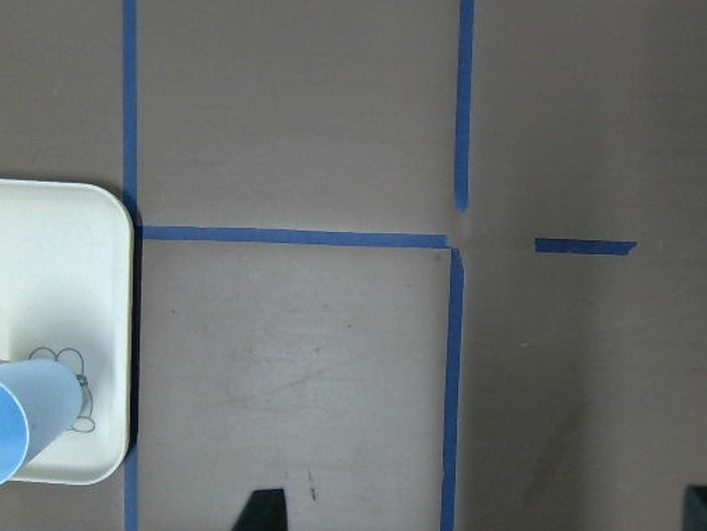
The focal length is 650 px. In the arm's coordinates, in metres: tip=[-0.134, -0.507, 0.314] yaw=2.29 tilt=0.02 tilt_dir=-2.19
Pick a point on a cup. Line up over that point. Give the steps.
Cup: at (35, 398)
Going straight down, the gripper lands at: (457, 304)
Offset right in the image ≈ -0.273 m
Offset up in the image ≈ -0.048 m
Image right, in the arm's axes = (cos(yaw), sin(yaw)) = (cos(2.29), sin(2.29)) = (-0.659, 0.752)
Image up, in the arm's axes = (-sin(yaw), cos(yaw)) = (-0.752, -0.659)
Move = offset right · image right + offset up · image up = -0.273 · (-0.659, 0.752) + (-0.048) · (-0.752, -0.659) = (0.216, -0.174) m
Target = tip + move = (-0.134, -0.507) + (0.216, -0.174) = (0.082, -0.681) m
Distance to move = √(0.216² + (-0.174)²) = 0.277 m
Lined up already (within 0.02 m)? 0.277 ≥ 0.02, so no
